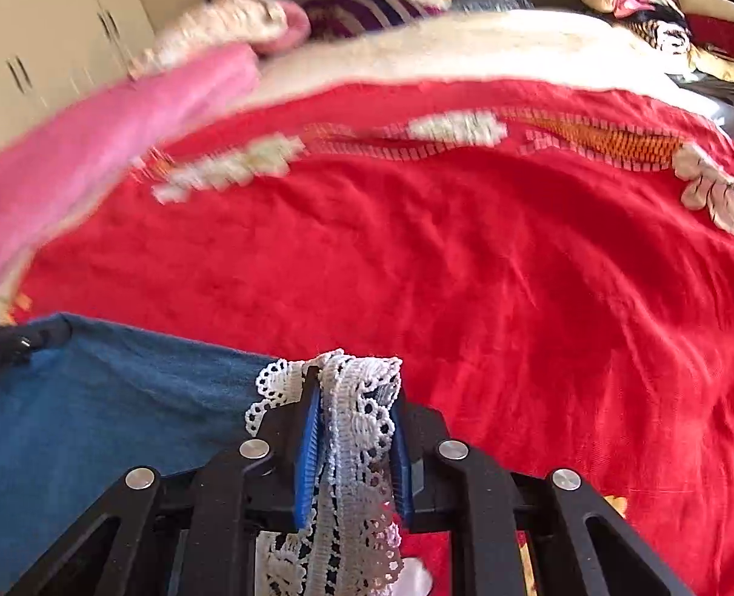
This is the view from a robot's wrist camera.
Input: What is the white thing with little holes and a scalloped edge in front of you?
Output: It is lace trim.
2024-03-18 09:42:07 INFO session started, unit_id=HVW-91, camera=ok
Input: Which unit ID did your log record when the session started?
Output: The log recorded unit ID HVW-91.
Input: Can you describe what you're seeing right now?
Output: A black gripper is holding the white lace edge of a blue garment above a bright red cloth, with a pink fabric roll and other textiles further back.
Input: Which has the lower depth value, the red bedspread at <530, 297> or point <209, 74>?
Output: red bedspread at <530, 297>
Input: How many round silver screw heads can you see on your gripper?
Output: Four screw heads.
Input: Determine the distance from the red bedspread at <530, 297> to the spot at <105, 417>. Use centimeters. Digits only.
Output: 25.3
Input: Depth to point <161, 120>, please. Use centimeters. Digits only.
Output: 67.3
